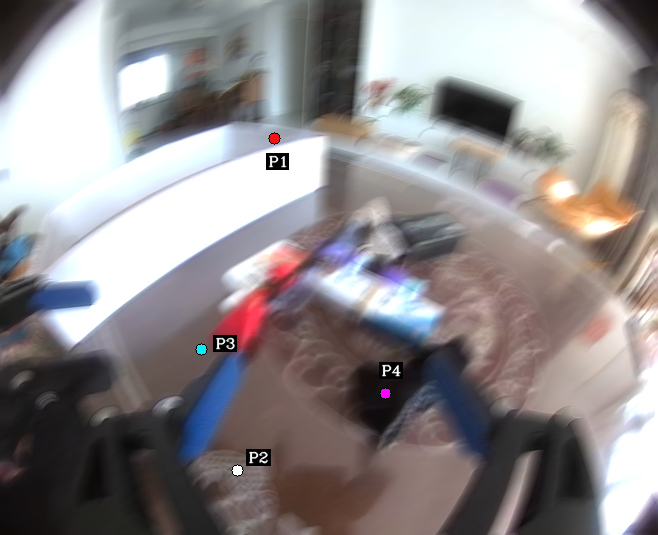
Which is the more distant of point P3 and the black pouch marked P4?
point P3
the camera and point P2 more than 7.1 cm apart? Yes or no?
yes
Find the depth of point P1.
approximately 42.0 cm
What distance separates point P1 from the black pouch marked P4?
approximately 46.2 cm
